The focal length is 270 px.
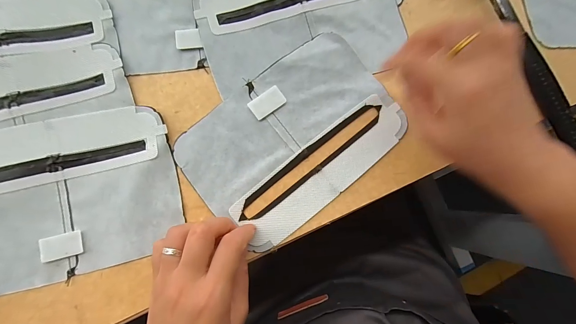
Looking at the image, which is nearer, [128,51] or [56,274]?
[56,274]

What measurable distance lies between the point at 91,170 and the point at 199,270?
0.135 meters

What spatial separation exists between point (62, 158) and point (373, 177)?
27.2 cm

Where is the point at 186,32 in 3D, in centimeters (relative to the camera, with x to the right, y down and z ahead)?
(-9.5, -12.1, 25.5)

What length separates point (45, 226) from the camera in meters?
0.223

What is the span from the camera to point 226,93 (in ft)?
0.830

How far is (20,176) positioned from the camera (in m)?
0.223

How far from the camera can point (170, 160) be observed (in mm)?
240

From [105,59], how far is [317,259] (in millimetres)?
393

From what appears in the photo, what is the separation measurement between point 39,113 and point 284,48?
223mm

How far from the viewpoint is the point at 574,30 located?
28.9 centimetres

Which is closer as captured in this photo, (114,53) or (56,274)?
(56,274)

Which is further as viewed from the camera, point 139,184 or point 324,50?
point 324,50

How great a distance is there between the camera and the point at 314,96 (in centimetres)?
25.9

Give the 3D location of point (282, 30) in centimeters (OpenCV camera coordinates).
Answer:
(-0.5, -12.8, 26.4)

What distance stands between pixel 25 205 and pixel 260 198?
0.192 m

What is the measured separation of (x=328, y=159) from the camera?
252 millimetres

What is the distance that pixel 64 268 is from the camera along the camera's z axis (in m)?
0.220

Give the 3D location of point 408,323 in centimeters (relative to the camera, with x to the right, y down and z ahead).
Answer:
(13.5, 18.1, 30.5)

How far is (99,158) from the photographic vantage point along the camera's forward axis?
235 millimetres

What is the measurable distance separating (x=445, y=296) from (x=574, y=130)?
264mm
